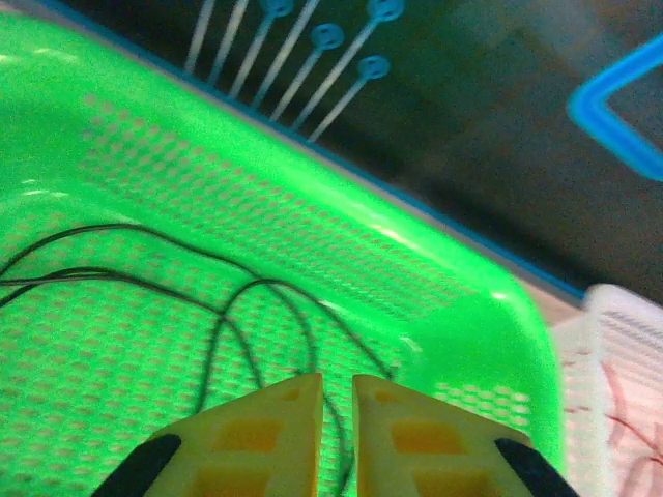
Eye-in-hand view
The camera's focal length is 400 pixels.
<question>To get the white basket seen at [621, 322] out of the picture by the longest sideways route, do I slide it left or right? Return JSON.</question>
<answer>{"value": "left"}</answer>
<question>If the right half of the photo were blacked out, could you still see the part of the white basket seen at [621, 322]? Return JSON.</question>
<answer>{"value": "no"}</answer>
